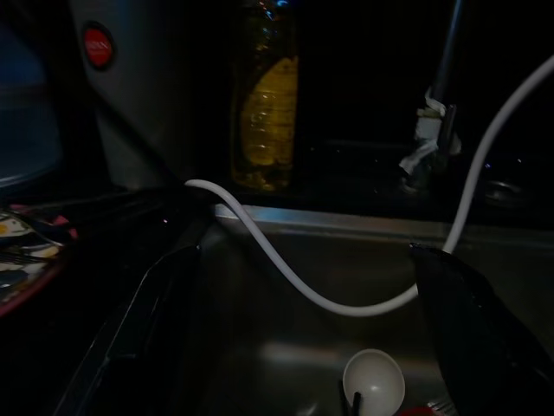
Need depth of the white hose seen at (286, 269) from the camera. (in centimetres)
about 39.9 centimetres
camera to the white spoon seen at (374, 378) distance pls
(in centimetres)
about 44.1 centimetres
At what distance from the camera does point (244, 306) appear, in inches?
about 16.6 inches
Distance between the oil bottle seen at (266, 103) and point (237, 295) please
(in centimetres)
about 23.3 centimetres
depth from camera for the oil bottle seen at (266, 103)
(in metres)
about 0.430 metres
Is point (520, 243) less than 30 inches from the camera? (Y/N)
Y
